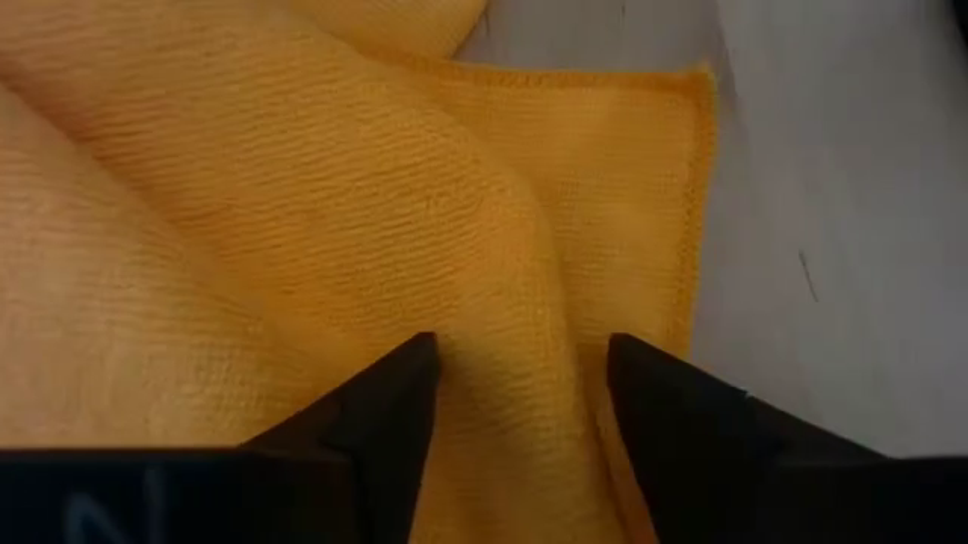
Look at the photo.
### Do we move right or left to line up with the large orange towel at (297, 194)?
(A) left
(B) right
A

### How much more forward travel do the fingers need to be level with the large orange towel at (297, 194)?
1.8 cm

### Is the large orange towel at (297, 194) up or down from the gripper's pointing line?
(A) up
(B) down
A

